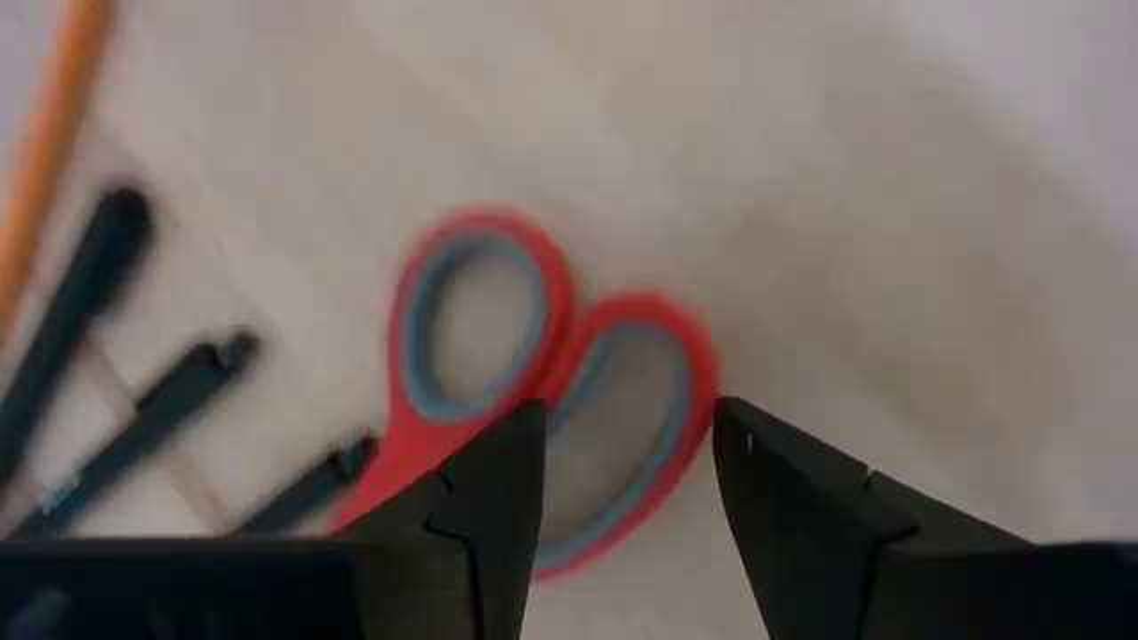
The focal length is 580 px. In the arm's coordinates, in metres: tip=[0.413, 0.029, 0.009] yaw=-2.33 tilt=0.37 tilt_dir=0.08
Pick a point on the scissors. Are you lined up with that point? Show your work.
Scissors: at (552, 374)
Where the gripper would land: (634, 406)
Gap right in the picture ~ -0.017 m
Gap up in the picture ~ 0.006 m
Picture right, in the arm's axes = (cos(yaw), sin(yaw)) = (cos(-2.33), sin(-2.33)) = (-0.688, -0.725)
Picture up, in the arm's axes = (-sin(yaw), cos(yaw)) = (0.725, -0.688)
Move = gap right * picture right + gap up * picture up = -0.017 * (-0.688, -0.725) + 0.006 * (0.725, -0.688) = (0.016, 0.008) m
Target = tip + move = (0.413, 0.029) + (0.016, 0.008) = (0.429, 0.037) m
Distance to move = sqrt(0.016**2 + 0.008**2) = 0.018 m
Lined up (within 0.02 m)? 0.018 < 0.02, so yes
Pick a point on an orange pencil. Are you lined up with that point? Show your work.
Orange pencil: at (80, 32)
Where the gripper would land: (634, 406)
Gap right in the picture ~ -0.139 m
Gap up in the picture ~ 0.086 m
Picture right, in the arm's axes = (cos(yaw), sin(yaw)) = (cos(-2.33), sin(-2.33)) = (-0.688, -0.725)
Picture up, in the arm's axes = (-sin(yaw), cos(yaw)) = (0.725, -0.688)
Move = gap right * picture right + gap up * picture up = -0.139 * (-0.688, -0.725) + 0.086 * (0.725, -0.688) = (0.158, 0.042) m
Target = tip + move = (0.413, 0.029) + (0.158, 0.042) = (0.571, 0.071) m
Distance to move = sqrt(0.158**2 + 0.042**2) = 0.163 m
Lined up (within 0.02 m)? 0.163 >= 0.02, so no
